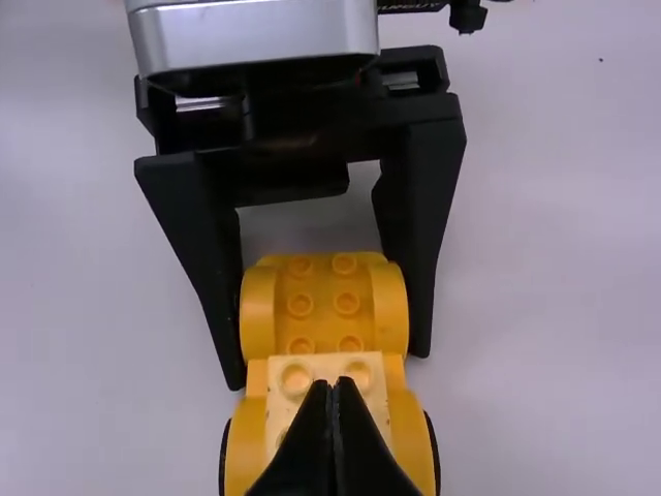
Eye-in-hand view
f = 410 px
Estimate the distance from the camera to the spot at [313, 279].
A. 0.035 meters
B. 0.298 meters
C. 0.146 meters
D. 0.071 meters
C.
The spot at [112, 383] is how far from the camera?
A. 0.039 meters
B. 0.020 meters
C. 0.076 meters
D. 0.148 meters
D.
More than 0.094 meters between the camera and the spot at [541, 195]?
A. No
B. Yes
B.
